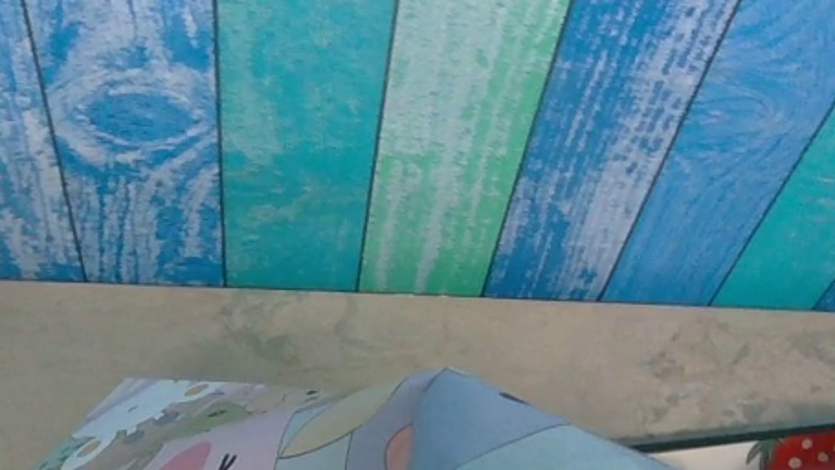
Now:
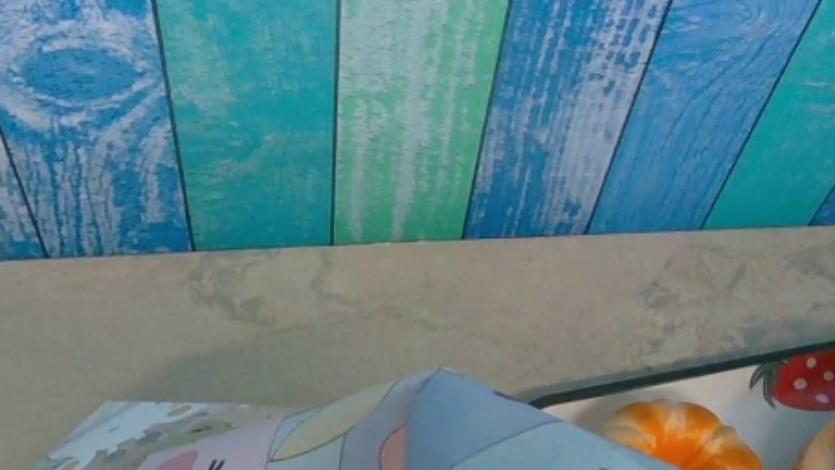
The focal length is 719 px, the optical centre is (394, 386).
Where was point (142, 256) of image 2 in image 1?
[176, 287]
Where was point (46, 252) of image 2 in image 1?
[86, 276]
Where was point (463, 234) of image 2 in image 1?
[482, 291]
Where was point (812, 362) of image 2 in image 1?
[807, 443]
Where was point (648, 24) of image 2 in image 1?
[672, 114]
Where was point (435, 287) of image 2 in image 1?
[453, 340]
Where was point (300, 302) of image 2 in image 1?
[323, 344]
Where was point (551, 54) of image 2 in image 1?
[580, 133]
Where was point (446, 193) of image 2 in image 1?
[470, 252]
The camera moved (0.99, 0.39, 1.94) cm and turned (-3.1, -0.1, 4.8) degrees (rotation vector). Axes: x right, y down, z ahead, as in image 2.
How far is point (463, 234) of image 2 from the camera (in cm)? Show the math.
Match in image 1: (482, 291)
Lens distortion: small
Corrected for the turn = (482, 291) rotated by (3.1, 0.1, -4.8) degrees = (474, 244)
Disparity in x = 474 - 463 = 11 px
Pixels from centre = 474 - 394 = 80 px
Depth = (focal length × move right - pixels from centre × move ahead) / disparity = (719 × 0.99 - 80 × 1.94) / 11 = (711.81 - 155.2) / 11 = 556.61 / 11 = 50.6 cm
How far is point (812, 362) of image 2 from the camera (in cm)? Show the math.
Match in image 1: (807, 443)
Lens distortion: small
Corrected for the turn = (807, 443) rotated by (3.1, 0.1, -4.8) degrees = (810, 369)
Disparity in y = 369 - 362 = 7 px, too small to triangulate
Depth ≈ 44.3 cm
